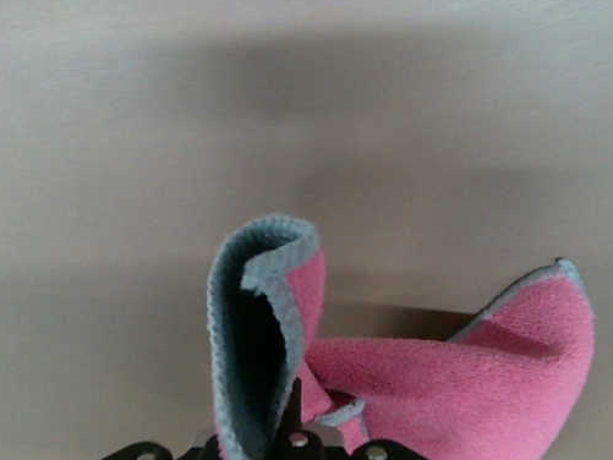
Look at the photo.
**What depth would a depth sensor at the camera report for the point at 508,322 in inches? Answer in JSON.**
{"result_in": 7.4}

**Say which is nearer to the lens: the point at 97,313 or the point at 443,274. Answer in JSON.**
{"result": "point at 443,274"}

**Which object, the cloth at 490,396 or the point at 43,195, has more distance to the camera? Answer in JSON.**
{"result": "point at 43,195"}

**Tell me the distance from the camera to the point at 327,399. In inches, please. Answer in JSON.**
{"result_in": 7.7}

